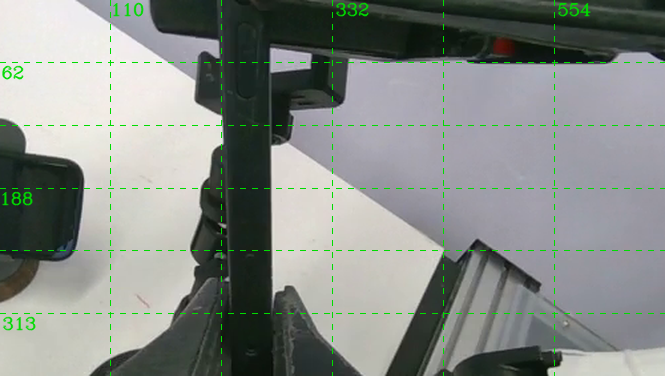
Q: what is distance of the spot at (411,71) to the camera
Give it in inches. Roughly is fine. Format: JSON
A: {"result_in": 26}
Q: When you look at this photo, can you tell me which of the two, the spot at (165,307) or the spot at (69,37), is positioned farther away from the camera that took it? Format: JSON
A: {"result": "spot at (69,37)"}
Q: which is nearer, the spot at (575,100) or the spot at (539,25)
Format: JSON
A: {"result": "spot at (539,25)"}
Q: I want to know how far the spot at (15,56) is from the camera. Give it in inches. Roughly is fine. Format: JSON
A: {"result_in": 24}
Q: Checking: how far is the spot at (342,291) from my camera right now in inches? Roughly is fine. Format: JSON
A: {"result_in": 23}
